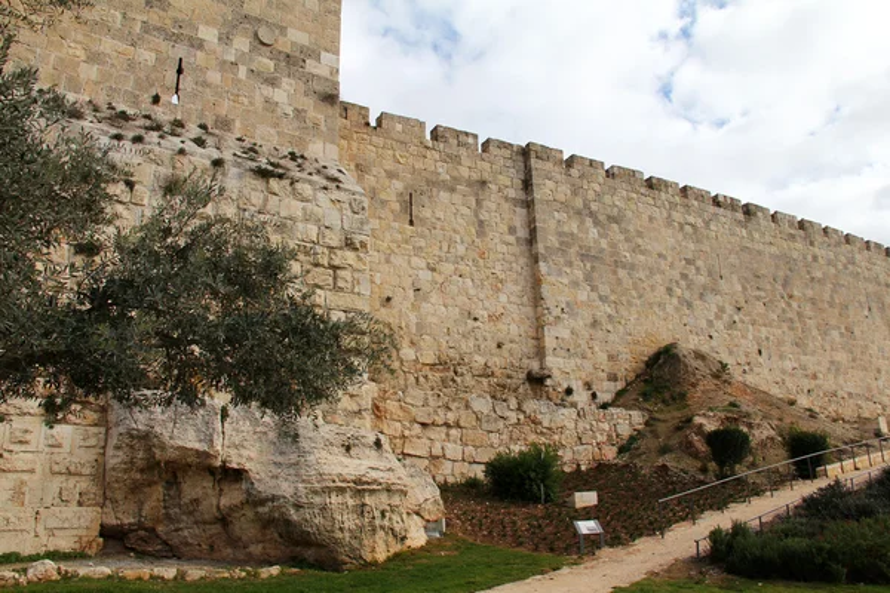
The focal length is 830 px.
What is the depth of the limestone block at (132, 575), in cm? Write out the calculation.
Opposite edges: (117, 574), (151, 574)
Real size ≈ 30.7 cm
Size in the image = 151 - 117 = 34 px
Depth = focal length * real size / size in the image = 830 * 30.7 / 34 = 749.4 cm
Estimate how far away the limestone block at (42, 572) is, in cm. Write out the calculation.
Opposite edges: (25, 573), (59, 569)
Real size ≈ 29.4 cm
Size in the image = sqrt((59 - 25)^2 + (573 - 569)^2) = 34 px
Depth = focal length * real size / size in the image = 830 * 29.4 / 34 = 717.7 cm
